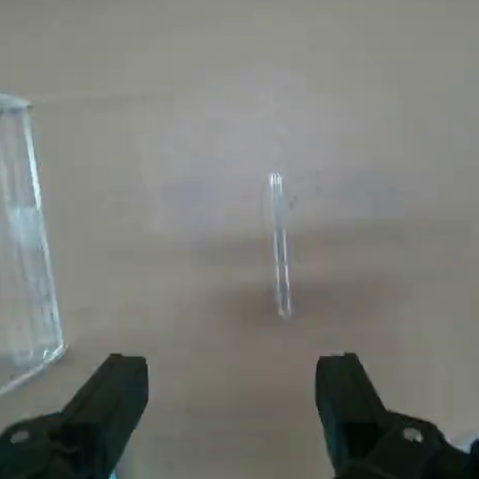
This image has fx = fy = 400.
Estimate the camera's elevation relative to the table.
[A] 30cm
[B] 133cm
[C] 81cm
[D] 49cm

[D] 49cm

